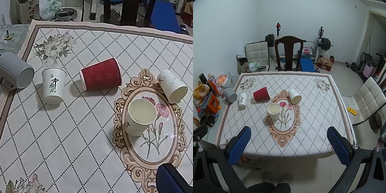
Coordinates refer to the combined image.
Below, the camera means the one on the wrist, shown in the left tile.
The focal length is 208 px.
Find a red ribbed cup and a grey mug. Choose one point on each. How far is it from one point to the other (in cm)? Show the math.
Red ribbed cup: at (100, 78), depth ≈ 57.7 cm
Grey mug: at (14, 75), depth ≈ 58.6 cm
Gap in the image plane ≈ 24.6 cm
Depth gap = 58.6 - 57.7 = 0.9 cm
Distance = √(gap in the image plane² + depth gap²) = √(24.6² + 0.9²) = 24.6 cm
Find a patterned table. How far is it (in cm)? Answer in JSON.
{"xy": [68, 155], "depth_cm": 51.6}
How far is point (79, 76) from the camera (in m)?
0.660
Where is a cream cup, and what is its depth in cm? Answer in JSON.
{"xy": [140, 116], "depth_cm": 47.3}
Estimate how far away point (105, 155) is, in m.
0.512
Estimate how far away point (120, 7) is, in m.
2.168
